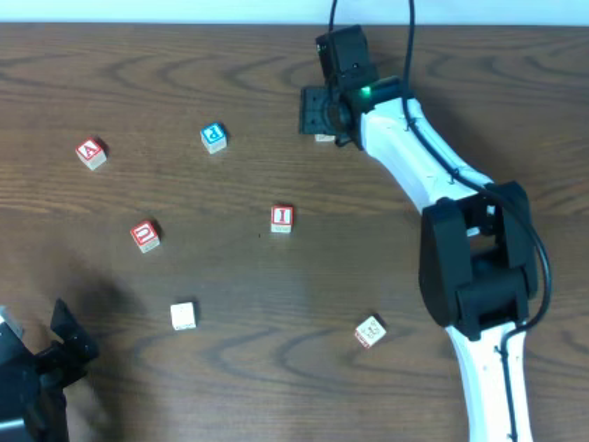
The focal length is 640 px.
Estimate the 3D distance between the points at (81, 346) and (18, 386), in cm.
14.4
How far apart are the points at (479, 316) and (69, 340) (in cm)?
44.8
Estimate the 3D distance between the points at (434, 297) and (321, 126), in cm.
36.8
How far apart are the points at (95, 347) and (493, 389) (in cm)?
44.7
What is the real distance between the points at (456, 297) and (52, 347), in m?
0.433
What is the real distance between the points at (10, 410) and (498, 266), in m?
0.469
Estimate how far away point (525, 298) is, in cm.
59.9
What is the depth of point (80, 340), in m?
0.738
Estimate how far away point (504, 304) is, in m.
0.599
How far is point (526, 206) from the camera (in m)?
0.570
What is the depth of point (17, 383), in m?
0.605
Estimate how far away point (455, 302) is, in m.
0.584
